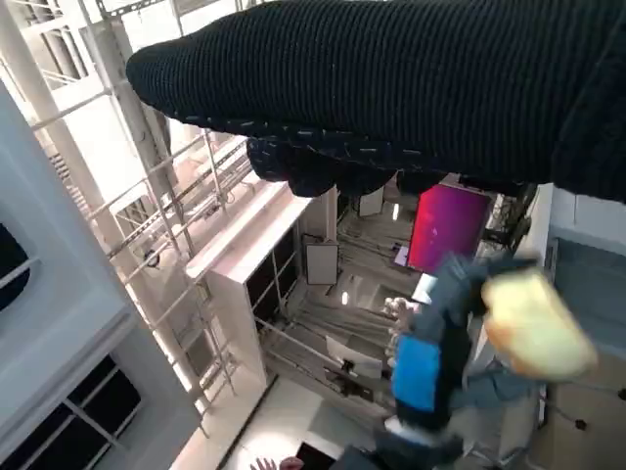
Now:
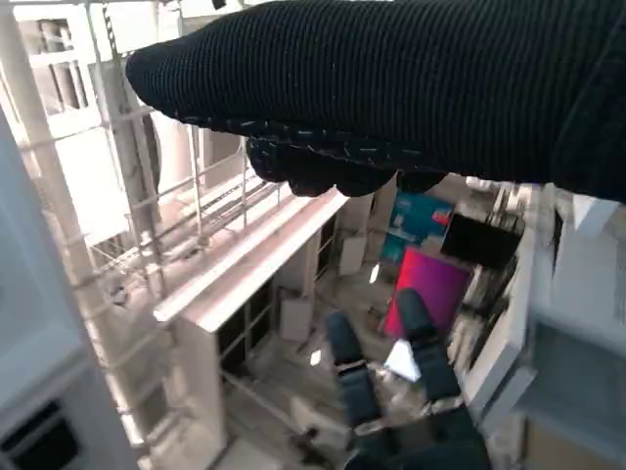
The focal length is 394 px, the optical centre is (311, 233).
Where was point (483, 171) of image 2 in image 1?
on the gripper
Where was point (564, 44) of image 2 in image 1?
on the gripper
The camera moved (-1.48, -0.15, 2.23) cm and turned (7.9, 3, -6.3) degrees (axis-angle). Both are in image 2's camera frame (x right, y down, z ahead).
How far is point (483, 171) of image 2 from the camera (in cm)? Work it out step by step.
In image 1: it moves with the camera, so can't triangulate
Depth ≈ 6.1 cm
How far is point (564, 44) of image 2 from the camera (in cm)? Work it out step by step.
In image 1: it moves with the camera, so can't triangulate
Depth ≈ 5.0 cm
